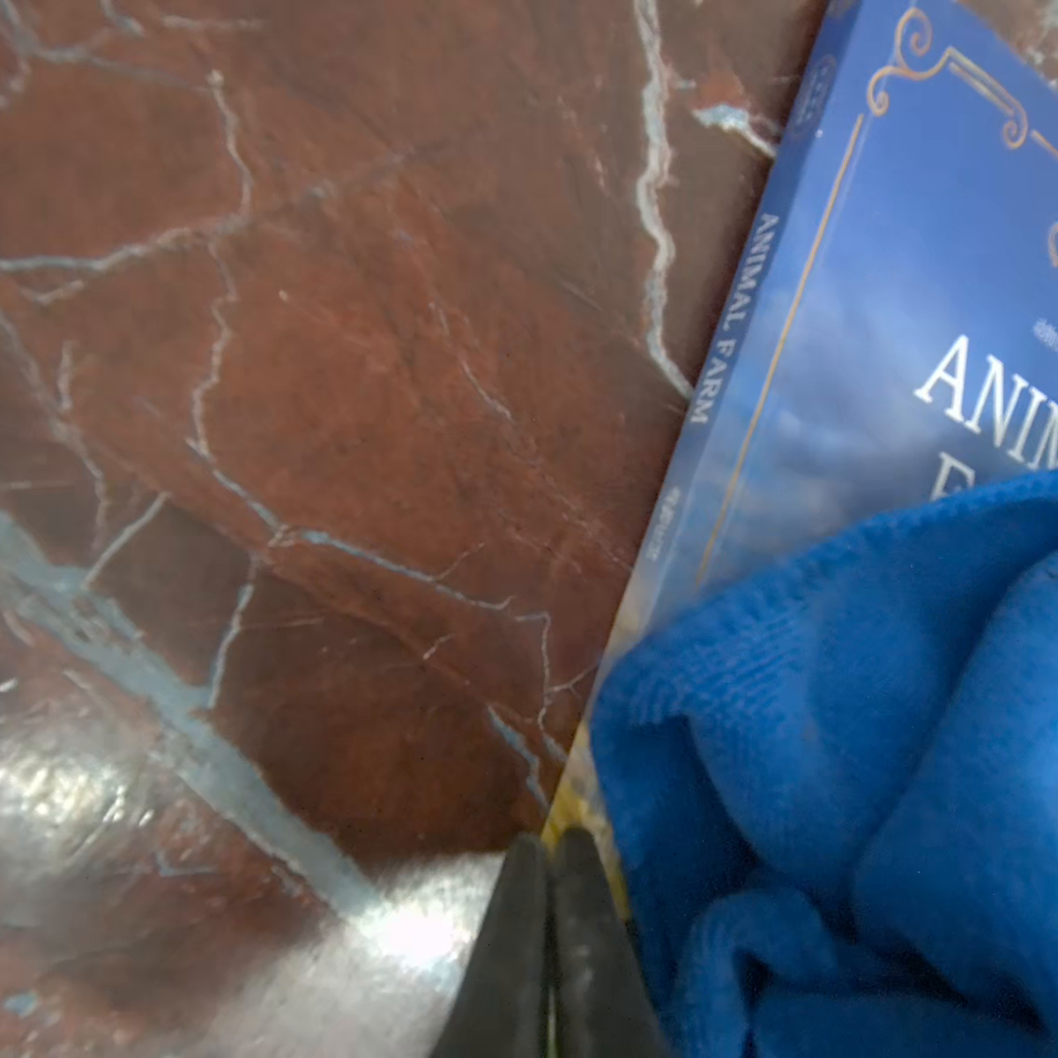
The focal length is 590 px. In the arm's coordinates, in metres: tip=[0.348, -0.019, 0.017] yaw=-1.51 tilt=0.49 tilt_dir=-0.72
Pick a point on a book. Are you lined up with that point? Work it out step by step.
Book: pixel (992, 310)
Spot straight below the gripper: (533, 825)
Offset right in the picture: about 0.090 m
Offset up in the picture: about 0.087 m
Picture right, in the arm's axes = (cos(yaw), sin(yaw)) = (cos(-1.51), sin(-1.51)) = (0.061, -0.998)
Picture up, in the arm's axes = (-sin(yaw), cos(yaw)) = (0.998, 0.061)
Move = offset right * picture right + offset up * picture up = 0.090 * (0.061, -0.998) + 0.087 * (0.998, 0.061) = (0.092, -0.085) m
New position = tip + move = (0.348, -0.019) + (0.092, -0.085) = (0.440, -0.104) m
Length of the move = sqrt(0.092^2 + (-0.085)^2) = 0.125 m
Lined up (within 0.02 m)? 0.125 >= 0.02, so no
